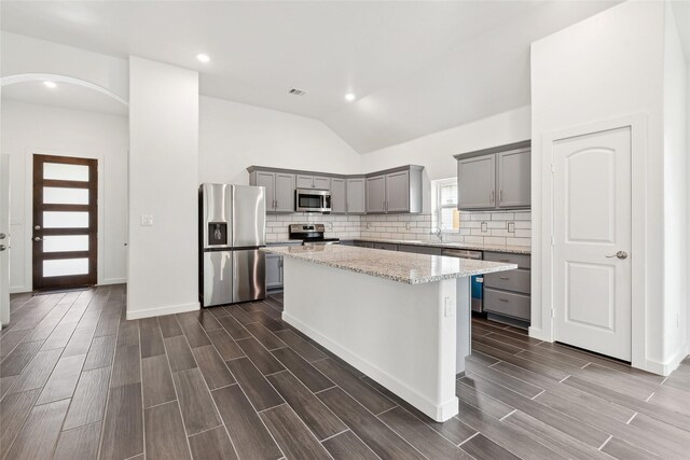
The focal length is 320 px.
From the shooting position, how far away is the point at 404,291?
213 centimetres

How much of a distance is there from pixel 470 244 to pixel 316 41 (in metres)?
3.38

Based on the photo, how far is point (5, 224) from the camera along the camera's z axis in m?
3.58

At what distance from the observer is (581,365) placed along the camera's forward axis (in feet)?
8.65

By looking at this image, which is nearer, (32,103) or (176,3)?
(176,3)

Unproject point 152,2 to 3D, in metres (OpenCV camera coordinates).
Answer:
(-1.79, -2.11, 2.97)

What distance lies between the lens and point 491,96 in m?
4.20

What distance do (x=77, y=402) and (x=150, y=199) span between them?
8.30 feet

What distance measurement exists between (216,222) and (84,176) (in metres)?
3.33

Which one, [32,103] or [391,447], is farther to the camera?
[32,103]

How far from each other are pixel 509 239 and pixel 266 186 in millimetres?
3811

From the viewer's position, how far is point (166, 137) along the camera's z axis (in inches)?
161

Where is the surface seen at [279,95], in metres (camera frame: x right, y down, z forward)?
(-1.06, -2.19, 5.18)

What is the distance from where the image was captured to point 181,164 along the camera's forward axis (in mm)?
4188

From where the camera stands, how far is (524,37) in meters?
3.28

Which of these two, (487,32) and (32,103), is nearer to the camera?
(487,32)

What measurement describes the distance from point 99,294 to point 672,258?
23.4 feet

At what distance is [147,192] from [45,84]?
2.58 m

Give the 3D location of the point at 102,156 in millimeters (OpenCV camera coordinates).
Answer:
(-4455, -1349, 5883)

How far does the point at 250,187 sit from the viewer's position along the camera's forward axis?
4.78m

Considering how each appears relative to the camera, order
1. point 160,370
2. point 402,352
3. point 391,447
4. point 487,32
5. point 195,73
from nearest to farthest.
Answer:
point 391,447
point 402,352
point 160,370
point 487,32
point 195,73

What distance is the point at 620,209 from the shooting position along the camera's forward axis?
2.71m

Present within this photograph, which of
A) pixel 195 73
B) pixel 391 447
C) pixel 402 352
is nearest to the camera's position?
pixel 391 447
